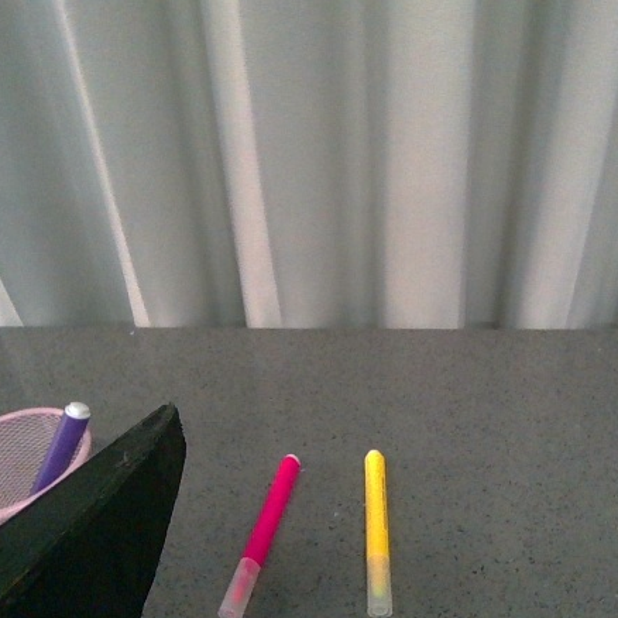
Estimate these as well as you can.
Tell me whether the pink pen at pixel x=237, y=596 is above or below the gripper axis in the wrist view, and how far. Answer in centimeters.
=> Down: 26.9 cm.
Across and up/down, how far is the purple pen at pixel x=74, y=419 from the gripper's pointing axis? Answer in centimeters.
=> Left: 17.7 cm / down: 15.8 cm.
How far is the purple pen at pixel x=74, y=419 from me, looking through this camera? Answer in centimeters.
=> 33.1 cm.
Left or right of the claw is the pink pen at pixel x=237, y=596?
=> Left.
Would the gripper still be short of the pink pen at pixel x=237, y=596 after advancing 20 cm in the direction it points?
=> No.
